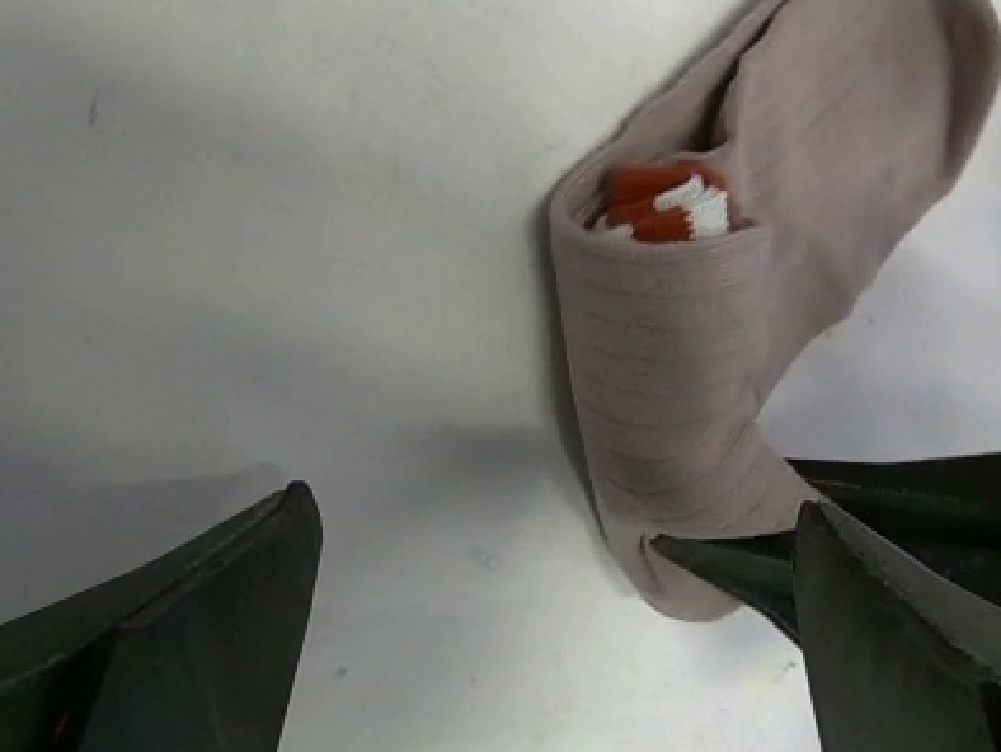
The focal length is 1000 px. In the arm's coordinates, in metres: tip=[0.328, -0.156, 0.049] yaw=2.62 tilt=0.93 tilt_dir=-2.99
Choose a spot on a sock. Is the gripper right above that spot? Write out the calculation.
Sock: pixel (837, 102)
Going straight down, the gripper lands at: (397, 444)
Offset right in the image: about 0.115 m
Offset up in the image: about 0.055 m
Image right, in the arm's axes = (cos(yaw), sin(yaw)) = (cos(2.62), sin(2.62)) = (-0.867, 0.498)
Image up, in the arm's axes = (-sin(yaw), cos(yaw)) = (-0.498, -0.867)
Move = offset right * image right + offset up * image up = 0.115 * (-0.867, 0.498) + 0.055 * (-0.498, -0.867) = (-0.127, 0.010) m
Goal = tip + move = (0.328, -0.156) + (-0.127, 0.010) = (0.201, -0.146) m
Length of the move = sqrt((-0.127)^2 + 0.010^2) = 0.127 m
Lined up (within 0.02 m)? 0.127 >= 0.02, so no
